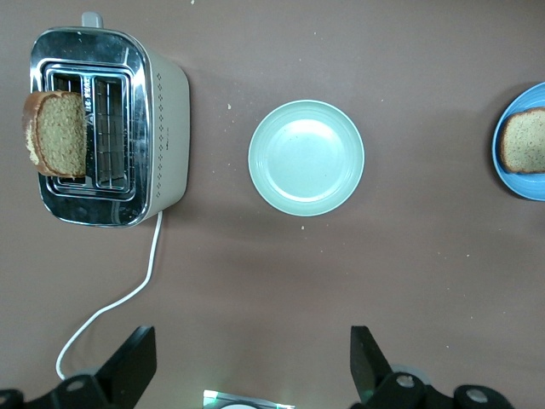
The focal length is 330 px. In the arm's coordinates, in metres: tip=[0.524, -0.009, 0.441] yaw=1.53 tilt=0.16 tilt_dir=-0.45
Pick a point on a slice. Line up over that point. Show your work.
Slice: pixel (54, 114)
Spot straight below the gripper: (285, 185)
Offset right in the picture: about -0.269 m
Offset up in the picture: about 0.121 m
Picture right, in the arm's axes = (cos(yaw), sin(yaw)) = (cos(1.53), sin(1.53)) = (0.041, 0.999)
Picture up, in the arm's axes = (-sin(yaw), cos(yaw)) = (-0.999, 0.041)
Move = offset right * picture right + offset up * picture up = -0.269 * (0.041, 0.999) + 0.121 * (-0.999, 0.041) = (-0.132, -0.264) m
New position = tip + move = (0.524, -0.009) + (-0.132, -0.264) = (0.392, -0.273) m
Distance to move = sqrt((-0.132)^2 + (-0.264)^2) = 0.295 m
Already lined up (within 0.02 m)? 0.295 >= 0.02, so no
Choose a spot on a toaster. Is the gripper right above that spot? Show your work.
Toaster: pixel (134, 91)
Spot straight below the gripper: (285, 185)
Offset right in the picture: about -0.178 m
Offset up in the picture: about 0.148 m
Picture right, in the arm's axes = (cos(yaw), sin(yaw)) = (cos(1.53), sin(1.53)) = (0.041, 0.999)
Picture up, in the arm's axes = (-sin(yaw), cos(yaw)) = (-0.999, 0.041)
Move = offset right * picture right + offset up * picture up = -0.178 * (0.041, 0.999) + 0.148 * (-0.999, 0.041) = (-0.155, -0.172) m
New position = tip + move = (0.524, -0.009) + (-0.155, -0.172) = (0.369, -0.181) m
Distance to move = sqrt((-0.155)^2 + (-0.172)^2) = 0.232 m
Lined up (within 0.02 m)? 0.232 >= 0.02, so no
